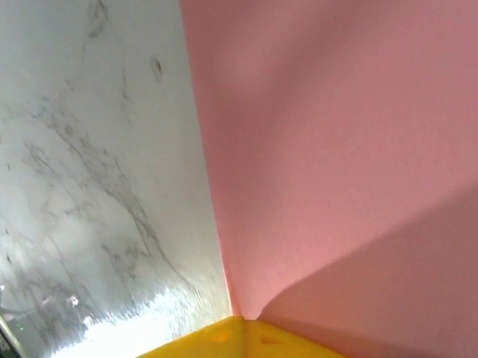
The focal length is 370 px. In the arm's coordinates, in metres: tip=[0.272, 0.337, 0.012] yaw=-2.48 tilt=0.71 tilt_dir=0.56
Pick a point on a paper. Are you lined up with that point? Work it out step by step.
Paper: pixel (365, 148)
Spot straight below the gripper: (250, 335)
Gap right in the picture ≈ 0.026 m
Gap up in the picture ≈ 0.052 m
Picture right, in the arm's axes = (cos(yaw), sin(yaw)) = (cos(-2.48), sin(-2.48)) = (-0.789, -0.614)
Picture up, in the arm's axes = (-sin(yaw), cos(yaw)) = (0.614, -0.789)
Move = gap right · picture right + gap up · picture up = 0.026 · (-0.789, -0.614) + 0.052 · (0.614, -0.789) = (0.011, -0.057) m
Target = tip + move = (0.272, 0.337) + (0.011, -0.057) = (0.283, 0.280) m
Distance to move = √(0.011² + (-0.057)²) = 0.058 m
Lined up (within 0.02 m)? 0.058 ≥ 0.02, so no
